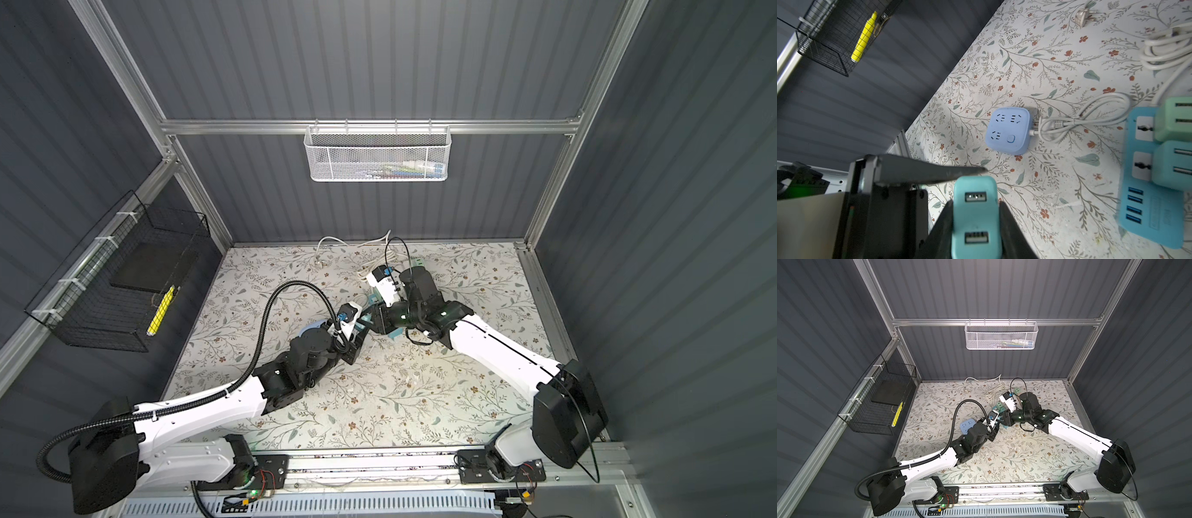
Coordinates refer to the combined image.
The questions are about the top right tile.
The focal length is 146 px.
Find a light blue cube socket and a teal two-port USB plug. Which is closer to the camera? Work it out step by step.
Light blue cube socket: pixel (1008, 131), depth ~ 32.1 cm
Teal two-port USB plug: pixel (976, 215), depth ~ 7.9 cm
Comparison: 7.9 < 32.1
Answer: teal two-port USB plug
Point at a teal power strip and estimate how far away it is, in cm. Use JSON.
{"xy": [1146, 202], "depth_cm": 17.5}
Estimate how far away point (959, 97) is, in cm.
51.8
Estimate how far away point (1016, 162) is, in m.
0.315
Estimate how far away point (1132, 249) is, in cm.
18.7
